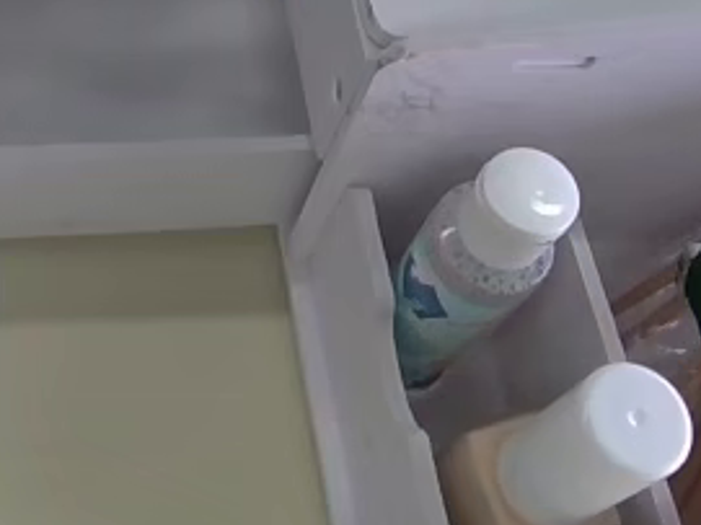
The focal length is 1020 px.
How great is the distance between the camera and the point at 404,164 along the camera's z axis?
0.278 m

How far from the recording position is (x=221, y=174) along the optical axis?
29.4cm

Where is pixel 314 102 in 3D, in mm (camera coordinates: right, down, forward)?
(-10, -45, 282)

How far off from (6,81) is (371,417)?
6.64 inches

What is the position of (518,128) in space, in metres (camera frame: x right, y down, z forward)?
(0.044, -0.036, 0.273)

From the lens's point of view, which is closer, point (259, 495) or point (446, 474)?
point (446, 474)

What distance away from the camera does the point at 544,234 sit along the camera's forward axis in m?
0.232

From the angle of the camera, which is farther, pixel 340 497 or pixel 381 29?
pixel 340 497

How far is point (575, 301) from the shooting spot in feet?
0.917

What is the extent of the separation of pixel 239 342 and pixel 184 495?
0.167 ft

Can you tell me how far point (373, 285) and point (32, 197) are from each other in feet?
0.336

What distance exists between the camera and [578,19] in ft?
0.809

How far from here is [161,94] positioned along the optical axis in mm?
344

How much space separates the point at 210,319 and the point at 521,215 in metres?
0.126

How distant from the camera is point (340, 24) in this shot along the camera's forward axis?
0.253 metres

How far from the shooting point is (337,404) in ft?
0.994

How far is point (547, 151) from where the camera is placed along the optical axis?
11.33 inches

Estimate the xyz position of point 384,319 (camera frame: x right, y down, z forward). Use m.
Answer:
(0.008, 0.015, 0.270)

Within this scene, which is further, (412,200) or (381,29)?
(412,200)

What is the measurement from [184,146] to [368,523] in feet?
0.379

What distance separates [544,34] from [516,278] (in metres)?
0.058
